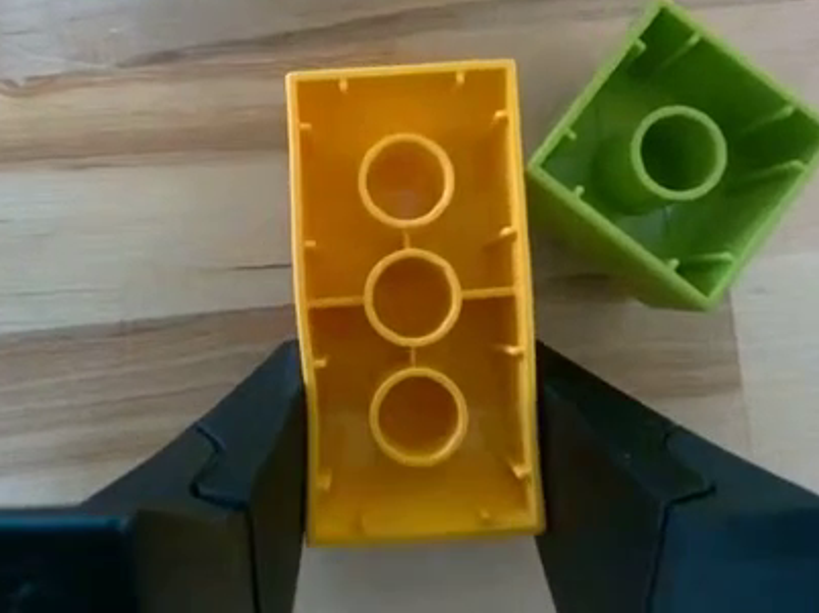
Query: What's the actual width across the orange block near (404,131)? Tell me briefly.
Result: Maybe 1.2 inches.
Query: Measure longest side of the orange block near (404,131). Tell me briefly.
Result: Maybe 2.5 inches.
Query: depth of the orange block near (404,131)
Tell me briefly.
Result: Close to 3.7 inches.
